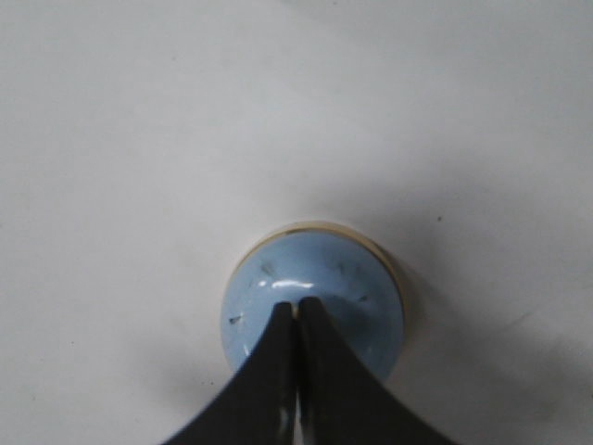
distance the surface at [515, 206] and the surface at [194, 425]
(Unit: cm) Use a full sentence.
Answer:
The estimated distance from the surface at [194, 425] to the surface at [515, 206] is 13.5 centimeters.
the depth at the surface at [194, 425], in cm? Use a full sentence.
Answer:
The distance from the camera to the surface at [194, 425] is 6.6 centimeters.
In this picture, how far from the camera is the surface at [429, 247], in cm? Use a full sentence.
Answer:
From the look of it, the surface at [429, 247] is 16.3 centimeters from the camera.
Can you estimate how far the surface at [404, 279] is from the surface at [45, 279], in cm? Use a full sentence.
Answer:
The estimated distance from the surface at [404, 279] to the surface at [45, 279] is 13.5 centimeters.
